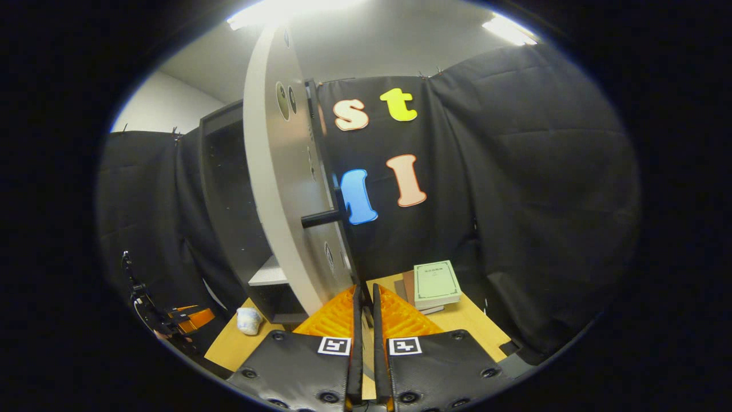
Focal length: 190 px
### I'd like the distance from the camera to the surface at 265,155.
8.1 cm

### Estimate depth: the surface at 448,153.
94.5 cm

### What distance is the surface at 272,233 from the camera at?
9.0 cm

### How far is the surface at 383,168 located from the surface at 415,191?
22.8 cm

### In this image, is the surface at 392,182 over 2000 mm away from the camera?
Nope

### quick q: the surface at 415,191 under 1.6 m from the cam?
Yep

